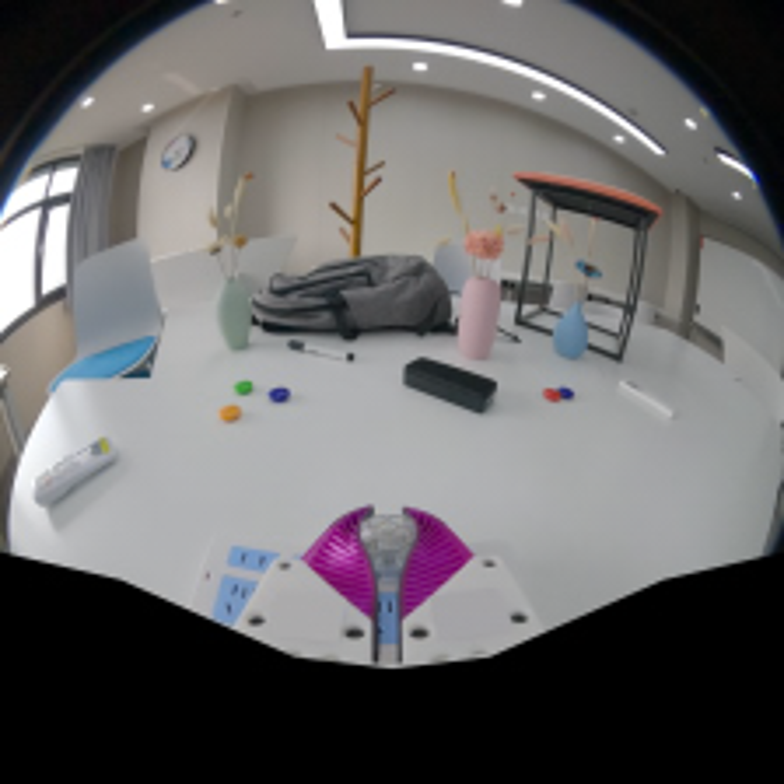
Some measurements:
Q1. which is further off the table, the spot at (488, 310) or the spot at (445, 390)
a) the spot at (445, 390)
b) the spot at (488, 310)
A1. b) the spot at (488, 310)

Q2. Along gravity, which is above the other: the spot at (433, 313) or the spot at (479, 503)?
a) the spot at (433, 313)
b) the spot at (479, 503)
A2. a) the spot at (433, 313)

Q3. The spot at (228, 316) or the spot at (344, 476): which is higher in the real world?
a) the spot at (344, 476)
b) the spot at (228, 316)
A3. b) the spot at (228, 316)

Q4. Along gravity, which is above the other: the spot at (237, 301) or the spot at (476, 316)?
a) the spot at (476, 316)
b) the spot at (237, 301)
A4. b) the spot at (237, 301)

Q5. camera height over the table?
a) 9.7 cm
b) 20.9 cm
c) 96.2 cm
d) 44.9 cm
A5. b) 20.9 cm

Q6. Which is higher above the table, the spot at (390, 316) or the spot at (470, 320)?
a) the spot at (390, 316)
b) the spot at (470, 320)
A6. b) the spot at (470, 320)

